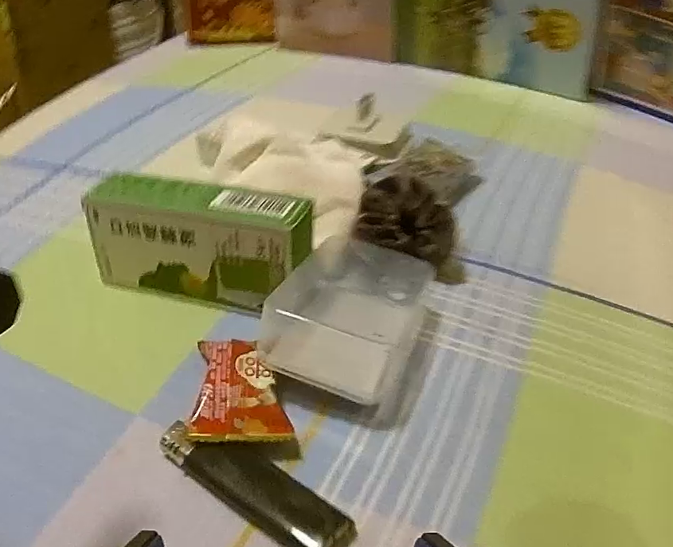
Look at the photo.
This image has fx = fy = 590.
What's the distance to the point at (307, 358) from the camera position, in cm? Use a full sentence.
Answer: The camera is separated from the point at (307, 358) by 24.1 cm.
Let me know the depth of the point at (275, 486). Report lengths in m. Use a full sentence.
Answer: Looking through the camera, the point at (275, 486) is about 0.202 m away.
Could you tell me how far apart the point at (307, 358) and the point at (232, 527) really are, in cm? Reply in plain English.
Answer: Straight-line distance, the point at (307, 358) to the point at (232, 527): 7.5 cm.
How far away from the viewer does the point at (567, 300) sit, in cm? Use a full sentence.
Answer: Relative to the camera, the point at (567, 300) sits at a depth of 31.0 cm.
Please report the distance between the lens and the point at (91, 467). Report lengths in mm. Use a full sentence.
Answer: The estimated depth of the point at (91, 467) from the camera is 215 mm.
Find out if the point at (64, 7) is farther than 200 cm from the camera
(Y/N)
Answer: N.
